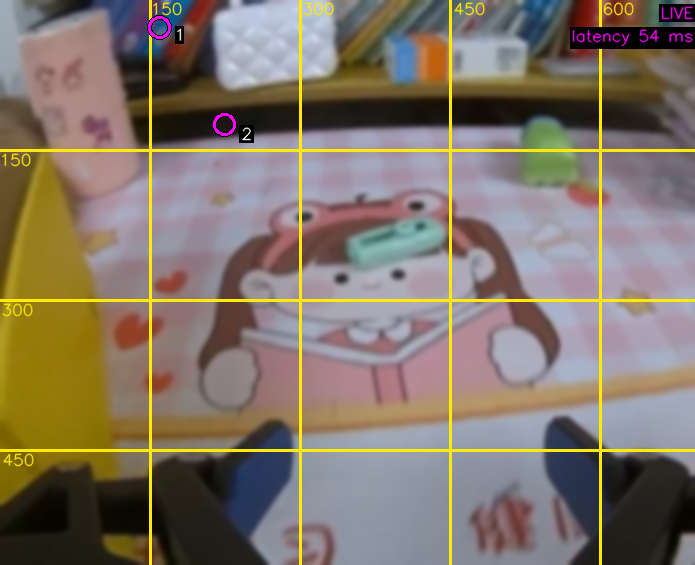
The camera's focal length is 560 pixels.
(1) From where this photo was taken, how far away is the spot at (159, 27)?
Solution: around 567 mm
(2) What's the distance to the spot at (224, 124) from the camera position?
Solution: around 579 mm
